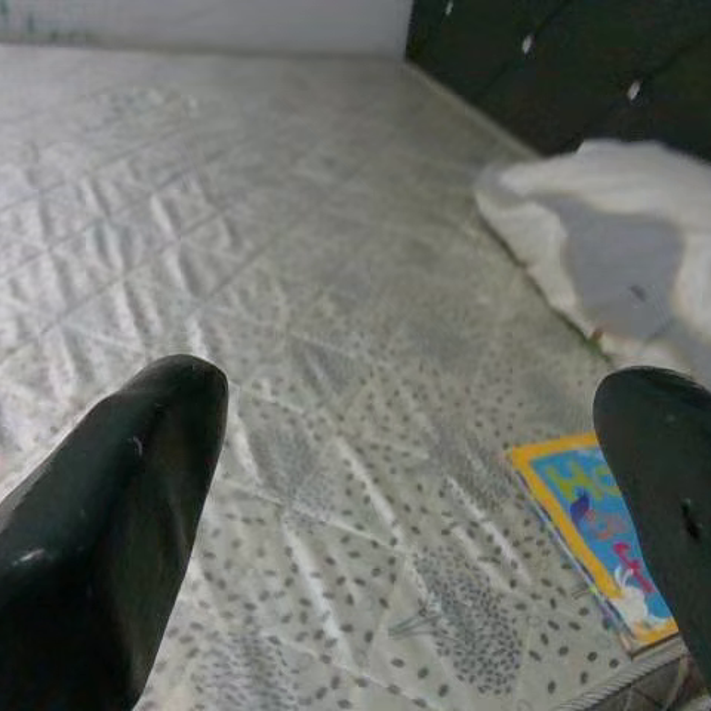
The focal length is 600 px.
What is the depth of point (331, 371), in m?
0.599
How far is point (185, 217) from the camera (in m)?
0.771
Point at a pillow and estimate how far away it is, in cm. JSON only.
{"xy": [685, 267], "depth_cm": 62.0}
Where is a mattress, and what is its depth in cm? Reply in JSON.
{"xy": [111, 211], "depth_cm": 74.9}
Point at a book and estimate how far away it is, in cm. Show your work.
Pixel: (566, 473)
Edges: (550, 442), (651, 645)
Span in the image = √((651 - 550)² + (645 - 442)²) = 227 px
True span ≈ 18.8 cm
Distance = focal length · true span / span in the image = 600 · 18.8 / 227 = 49.7 cm
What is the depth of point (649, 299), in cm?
63.7
